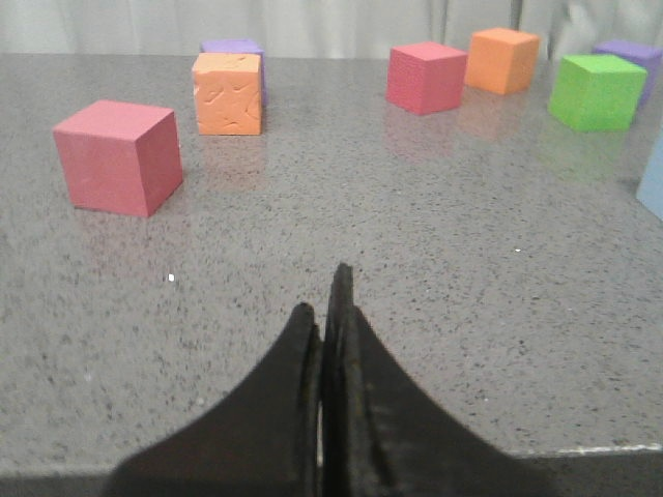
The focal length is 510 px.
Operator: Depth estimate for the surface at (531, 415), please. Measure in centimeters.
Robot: It's roughly 23.2 centimeters from the lens.
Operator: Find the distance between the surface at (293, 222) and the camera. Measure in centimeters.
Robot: About 36.4 centimeters.
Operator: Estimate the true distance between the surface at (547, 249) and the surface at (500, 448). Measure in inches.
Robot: Close to 6.7 inches.
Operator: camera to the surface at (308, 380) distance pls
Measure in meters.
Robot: The depth is 0.093 meters.
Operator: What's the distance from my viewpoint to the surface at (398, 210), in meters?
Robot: Approximately 0.383 meters.
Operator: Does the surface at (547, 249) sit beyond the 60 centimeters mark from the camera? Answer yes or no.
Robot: No.
